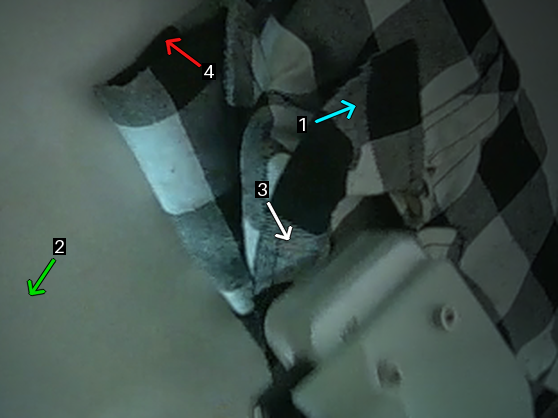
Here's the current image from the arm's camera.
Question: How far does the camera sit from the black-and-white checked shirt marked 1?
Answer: approximately 24.6 centimetres

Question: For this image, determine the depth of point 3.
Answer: approximately 23.6 centimetres

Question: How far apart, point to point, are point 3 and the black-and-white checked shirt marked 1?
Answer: approximately 5.2 centimetres

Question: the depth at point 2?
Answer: approximately 24.5 centimetres

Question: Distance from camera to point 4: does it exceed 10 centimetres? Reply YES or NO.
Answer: YES

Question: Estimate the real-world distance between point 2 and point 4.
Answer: approximately 10.3 centimetres

